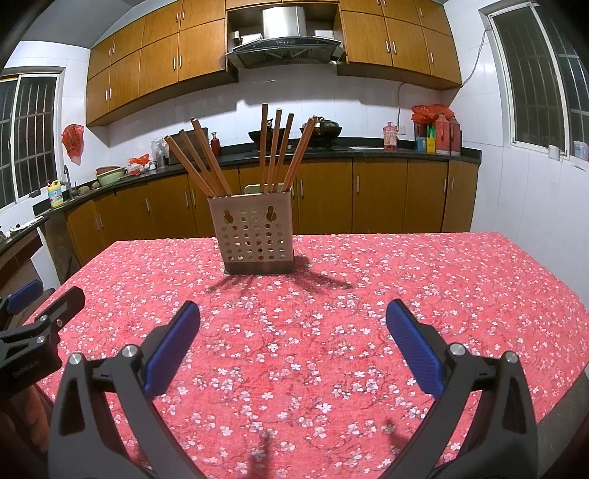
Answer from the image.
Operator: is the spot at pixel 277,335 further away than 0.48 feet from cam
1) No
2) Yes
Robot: 2
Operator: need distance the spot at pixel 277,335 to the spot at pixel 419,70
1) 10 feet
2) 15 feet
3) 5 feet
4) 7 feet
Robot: 4
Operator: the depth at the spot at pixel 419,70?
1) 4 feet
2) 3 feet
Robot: 1
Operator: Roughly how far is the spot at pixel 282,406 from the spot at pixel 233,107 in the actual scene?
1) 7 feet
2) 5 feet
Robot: 1
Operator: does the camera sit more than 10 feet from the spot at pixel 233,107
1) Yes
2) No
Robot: 2
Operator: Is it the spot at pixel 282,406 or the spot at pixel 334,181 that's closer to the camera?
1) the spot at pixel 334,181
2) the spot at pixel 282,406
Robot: 2
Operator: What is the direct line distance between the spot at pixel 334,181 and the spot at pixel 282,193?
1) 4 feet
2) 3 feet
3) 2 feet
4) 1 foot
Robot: 1
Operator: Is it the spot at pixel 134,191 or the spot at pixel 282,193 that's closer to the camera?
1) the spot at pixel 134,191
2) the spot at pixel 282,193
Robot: 2
